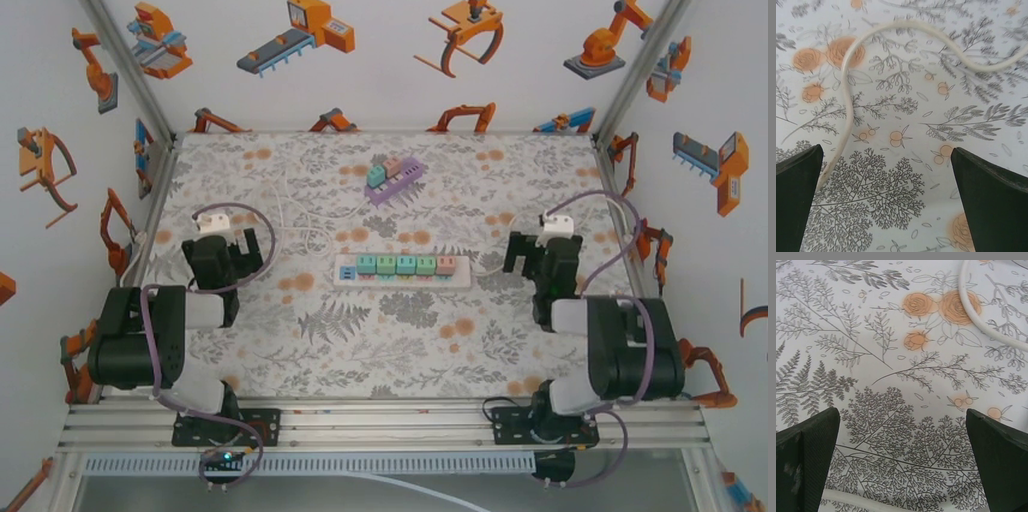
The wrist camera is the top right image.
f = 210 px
<question>Tell me which of the spot at pixel (x=955, y=105) and the spot at pixel (x=955, y=243) is more distant from the lens.</question>
<answer>the spot at pixel (x=955, y=105)</answer>
<question>Tell me which of the spot at pixel (x=849, y=122) and the spot at pixel (x=943, y=47) is more distant from the lens.</question>
<answer>the spot at pixel (x=943, y=47)</answer>
<question>How far into the scene is the spot at pixel (x=854, y=113), counting from the camera? No need to be exact.</question>
<answer>about 195 mm</answer>
<question>Tell me the distance from the viewpoint to the spot at pixel (x=949, y=119). No need to be exact.</question>
<answer>about 200 mm</answer>
